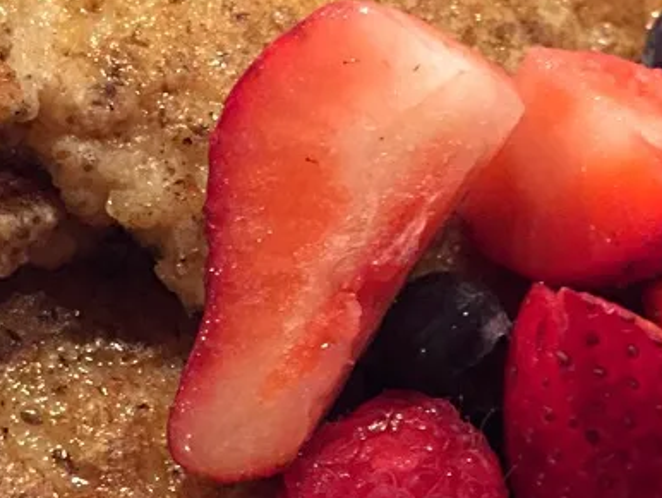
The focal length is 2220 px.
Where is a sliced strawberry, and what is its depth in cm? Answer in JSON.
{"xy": [323, 218], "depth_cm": 16.3}
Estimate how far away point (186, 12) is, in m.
0.172
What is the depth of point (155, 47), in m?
0.170
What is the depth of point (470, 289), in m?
0.171
